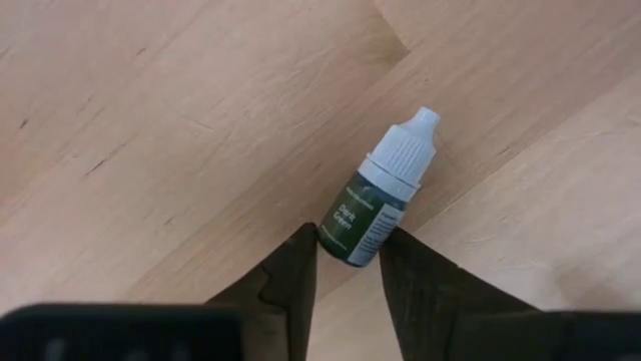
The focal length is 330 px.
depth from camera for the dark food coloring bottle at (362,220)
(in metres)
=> approximately 0.089 m
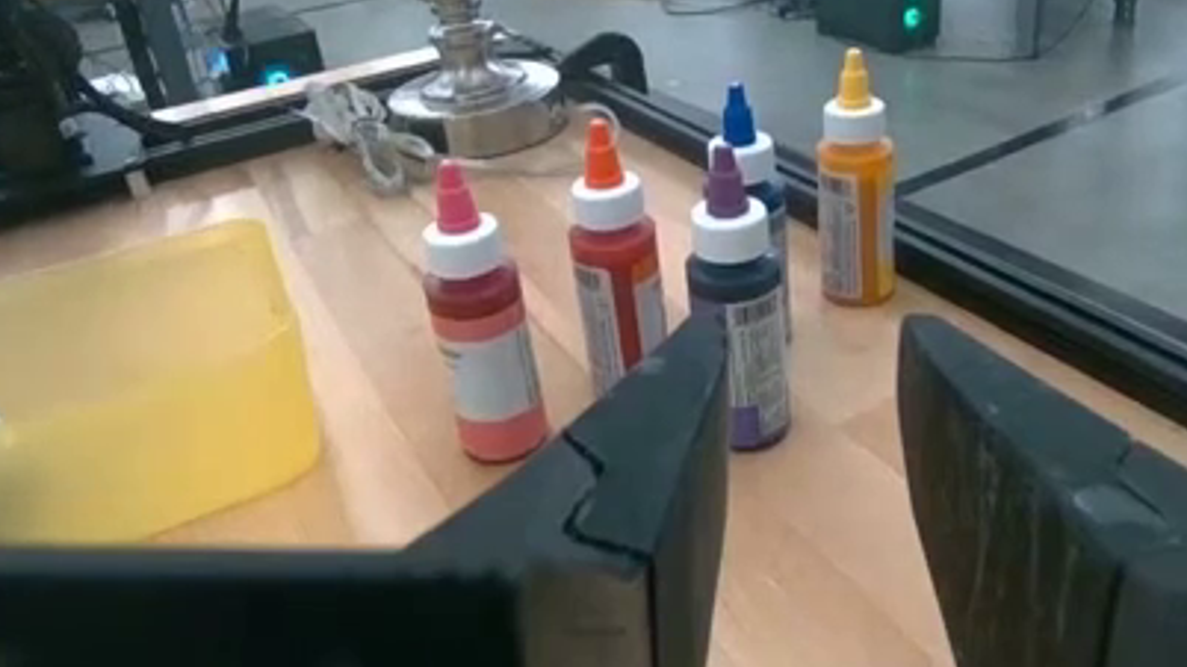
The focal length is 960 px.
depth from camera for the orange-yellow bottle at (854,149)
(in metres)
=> approximately 0.427 m
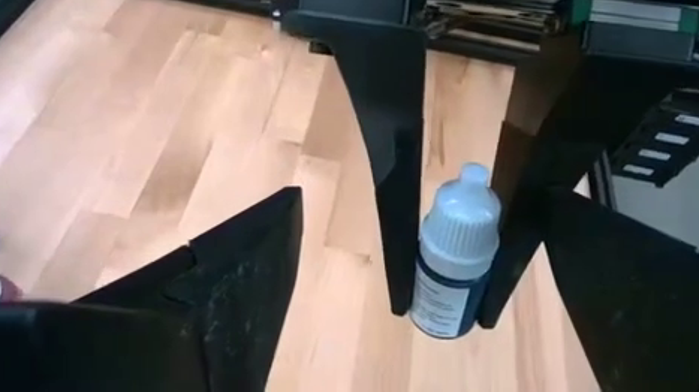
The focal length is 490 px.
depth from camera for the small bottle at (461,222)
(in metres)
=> approximately 0.107 m
